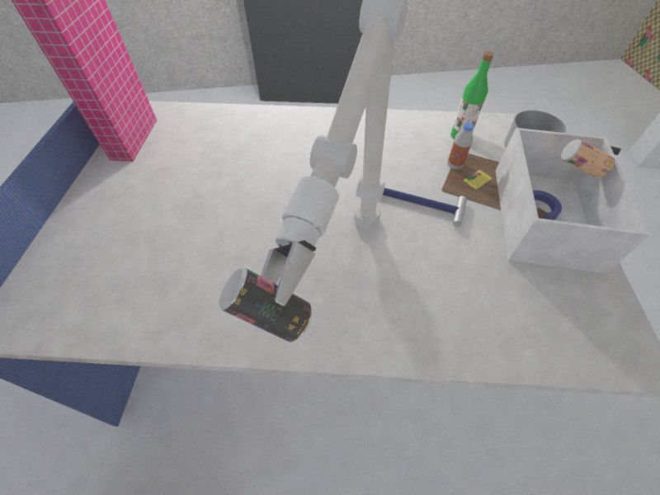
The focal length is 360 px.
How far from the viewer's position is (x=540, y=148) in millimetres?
1140

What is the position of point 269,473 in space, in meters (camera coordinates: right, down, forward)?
(-0.239, 0.893, 1.429)

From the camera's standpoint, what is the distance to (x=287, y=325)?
511mm

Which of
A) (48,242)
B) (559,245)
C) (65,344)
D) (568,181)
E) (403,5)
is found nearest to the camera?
(403,5)

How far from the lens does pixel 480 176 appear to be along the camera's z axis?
1227mm

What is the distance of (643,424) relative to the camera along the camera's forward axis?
5.042 feet

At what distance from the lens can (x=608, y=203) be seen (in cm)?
101.4

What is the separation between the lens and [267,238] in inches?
42.12

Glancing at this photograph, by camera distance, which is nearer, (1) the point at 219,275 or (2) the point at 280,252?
(2) the point at 280,252

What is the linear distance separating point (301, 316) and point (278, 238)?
0.399 ft

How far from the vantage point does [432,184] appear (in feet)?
3.964

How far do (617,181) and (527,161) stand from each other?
0.856 ft

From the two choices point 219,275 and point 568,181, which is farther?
point 568,181

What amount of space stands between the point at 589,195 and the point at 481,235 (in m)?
0.368

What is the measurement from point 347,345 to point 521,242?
53.2cm

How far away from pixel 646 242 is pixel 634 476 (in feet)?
4.356

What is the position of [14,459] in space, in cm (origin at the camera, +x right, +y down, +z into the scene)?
(-126.9, 85.4, 145.7)

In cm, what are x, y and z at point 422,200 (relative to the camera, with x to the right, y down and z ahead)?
(29.0, -14.6, 113.1)

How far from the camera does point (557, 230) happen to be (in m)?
0.899

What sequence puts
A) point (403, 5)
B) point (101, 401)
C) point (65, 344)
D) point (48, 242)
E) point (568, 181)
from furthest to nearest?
point (101, 401)
point (568, 181)
point (48, 242)
point (65, 344)
point (403, 5)

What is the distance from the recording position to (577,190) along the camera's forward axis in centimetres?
118.2

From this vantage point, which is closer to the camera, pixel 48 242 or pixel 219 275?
pixel 219 275

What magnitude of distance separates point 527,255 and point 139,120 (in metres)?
1.350
